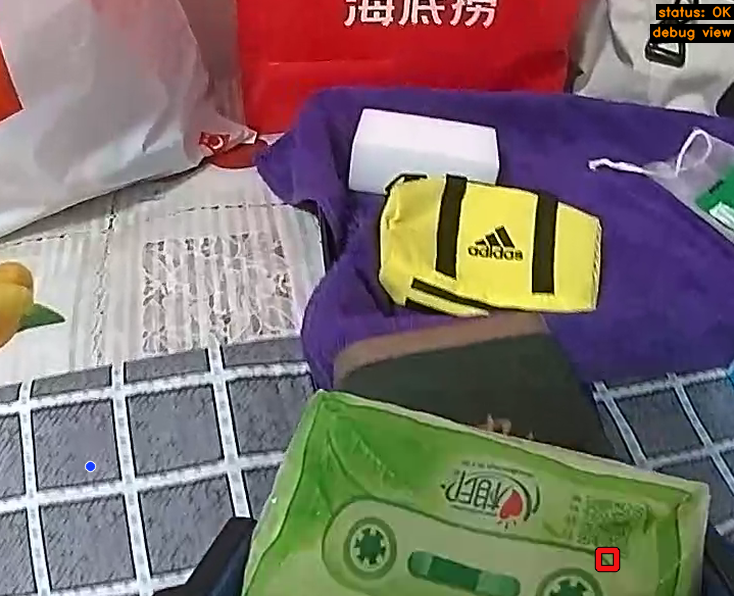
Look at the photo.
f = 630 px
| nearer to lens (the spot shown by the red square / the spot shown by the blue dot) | the spot shown by the red square |
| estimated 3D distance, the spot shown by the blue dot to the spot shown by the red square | 20.8 cm |
